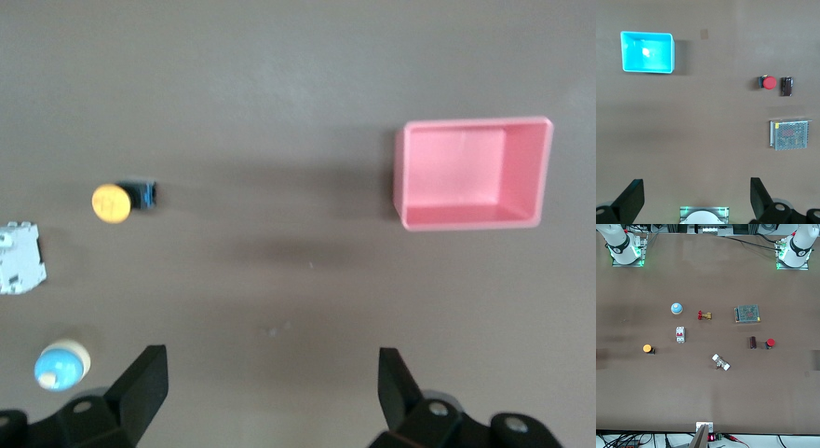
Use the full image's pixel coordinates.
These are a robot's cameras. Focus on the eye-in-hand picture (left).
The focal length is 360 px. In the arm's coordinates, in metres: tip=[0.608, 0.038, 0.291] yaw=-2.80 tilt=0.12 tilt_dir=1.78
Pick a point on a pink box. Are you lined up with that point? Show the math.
Pink box: at (472, 222)
Going straight down, the gripper lands at: (292, 218)
Error right in the image ~ 0.195 m
Error up in the image ~ 0.007 m
Image right, in the arm's axes = (cos(yaw), sin(yaw)) = (cos(-2.80), sin(-2.80)) = (-0.942, -0.335)
Image up, in the arm's axes = (-sin(yaw), cos(yaw)) = (0.335, -0.942)
Move = error right * image right + error up * image up = 0.195 * (-0.942, -0.335) + 0.007 * (0.335, -0.942) = (-0.181, -0.072) m
Goal = tip + move = (0.608, 0.038) + (-0.181, -0.072) = (0.427, -0.034) m
Length of the move = sqrt((-0.181)**2 + (-0.072)**2) = 0.195 m
Lined up (within 0.02 m)? 0.195 >= 0.02, so no
